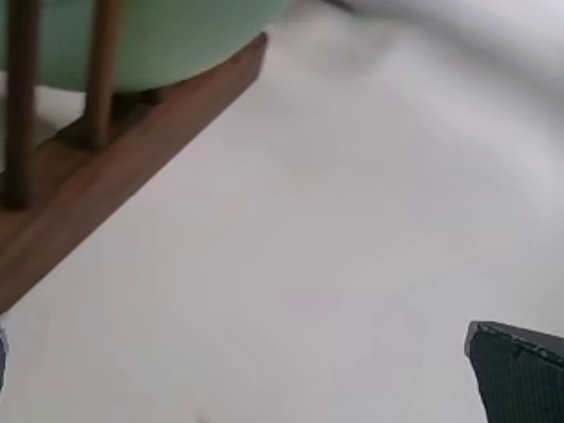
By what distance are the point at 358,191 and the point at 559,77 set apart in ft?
0.633

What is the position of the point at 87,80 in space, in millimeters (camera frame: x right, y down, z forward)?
(-54, -37, 200)

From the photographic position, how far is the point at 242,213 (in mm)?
240

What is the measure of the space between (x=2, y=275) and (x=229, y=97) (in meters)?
0.143

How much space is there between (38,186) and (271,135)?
0.112 metres

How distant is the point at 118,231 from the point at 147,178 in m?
0.029

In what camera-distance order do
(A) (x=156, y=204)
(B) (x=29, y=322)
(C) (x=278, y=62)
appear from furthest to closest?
(C) (x=278, y=62) > (A) (x=156, y=204) > (B) (x=29, y=322)

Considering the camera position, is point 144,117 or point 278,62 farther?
point 278,62

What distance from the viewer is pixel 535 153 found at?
1.085 feet

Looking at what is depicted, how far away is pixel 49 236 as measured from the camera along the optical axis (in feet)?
0.613

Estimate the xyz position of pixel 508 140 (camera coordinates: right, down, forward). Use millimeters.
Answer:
(97, -30, 333)

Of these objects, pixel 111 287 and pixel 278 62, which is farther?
pixel 278 62

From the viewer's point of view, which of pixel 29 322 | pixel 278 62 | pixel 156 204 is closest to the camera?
pixel 29 322

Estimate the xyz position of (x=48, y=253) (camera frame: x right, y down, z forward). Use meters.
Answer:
(-0.063, 0.011, 0.189)

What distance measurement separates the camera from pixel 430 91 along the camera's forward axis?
352 millimetres

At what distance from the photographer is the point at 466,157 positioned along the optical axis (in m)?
0.311

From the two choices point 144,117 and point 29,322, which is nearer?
point 29,322

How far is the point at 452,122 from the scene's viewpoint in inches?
13.13

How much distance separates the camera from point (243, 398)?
0.177 metres

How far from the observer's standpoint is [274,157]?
272 millimetres

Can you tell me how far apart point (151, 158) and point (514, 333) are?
0.526ft

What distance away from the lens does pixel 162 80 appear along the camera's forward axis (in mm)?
222

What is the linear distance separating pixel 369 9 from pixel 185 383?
291 millimetres
